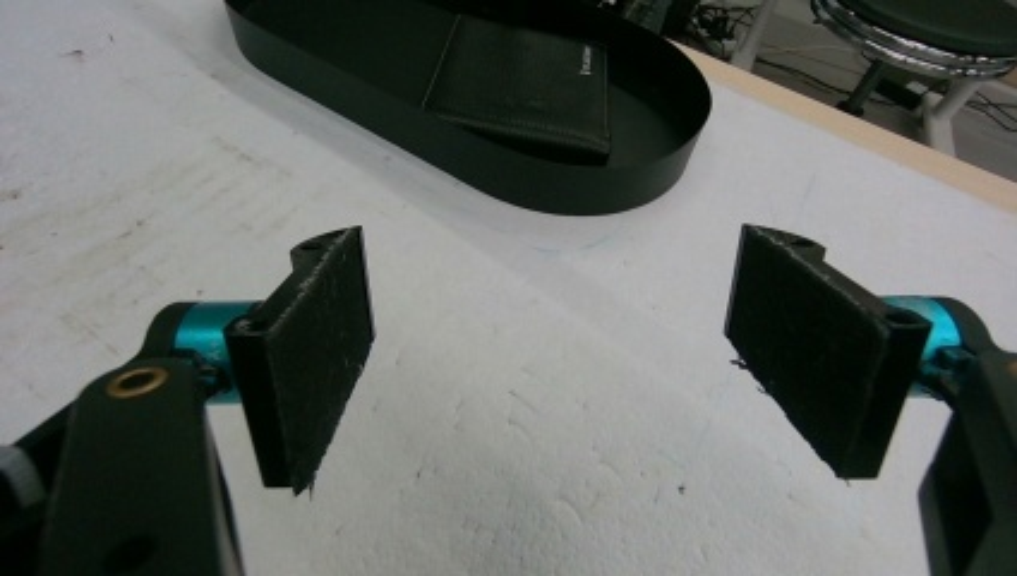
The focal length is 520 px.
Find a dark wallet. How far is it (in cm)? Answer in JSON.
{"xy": [516, 90], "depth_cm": 28.0}
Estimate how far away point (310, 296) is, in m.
0.083
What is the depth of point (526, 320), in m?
0.208
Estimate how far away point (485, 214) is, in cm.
24.2
